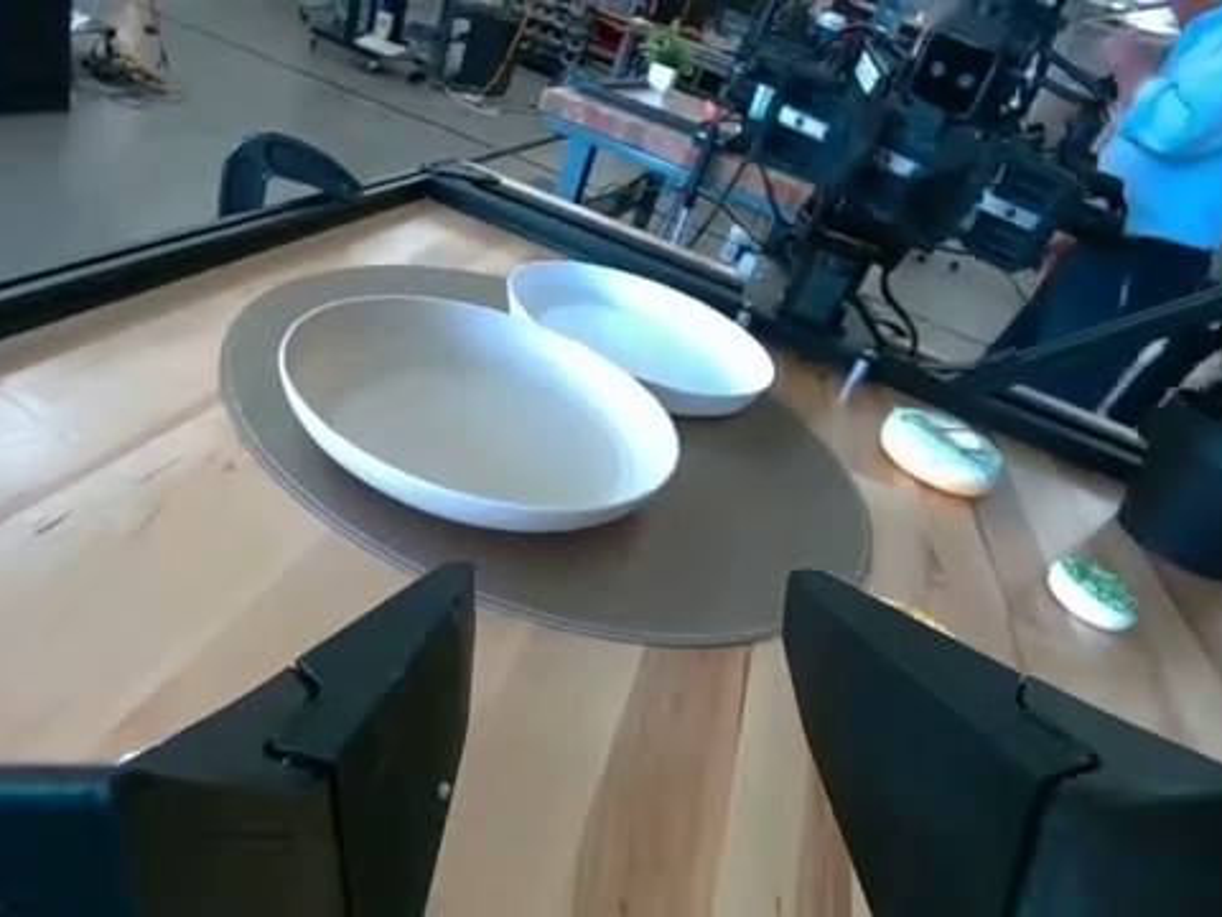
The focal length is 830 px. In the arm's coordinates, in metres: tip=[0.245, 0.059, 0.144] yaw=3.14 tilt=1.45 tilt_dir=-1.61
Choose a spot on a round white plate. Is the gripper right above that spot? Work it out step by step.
Round white plate: at (474, 416)
Going straight down, the gripper lands: below the image
Offset right in the image ≈ -0.030 m
Offset up in the image ≈ 0.309 m
Image right, in the arm's axes = (cos(yaw), sin(yaw)) = (cos(3.14), sin(3.14)) = (-1.000, 0.002)
Image up, in the arm's axes = (-sin(yaw), cos(yaw)) = (-0.002, -1.000)
Move = offset right * image right + offset up * image up = -0.030 * (-1.000, 0.002) + 0.309 * (-0.002, -1.000) = (0.029, -0.309) m
Target = tip + move = (0.245, 0.059) + (0.029, -0.309) = (0.274, -0.250) m
Distance to move = sqrt(0.029^2 + (-0.309)^2) = 0.310 m
Lined up (within 0.02 m)? 0.310 >= 0.02, so no
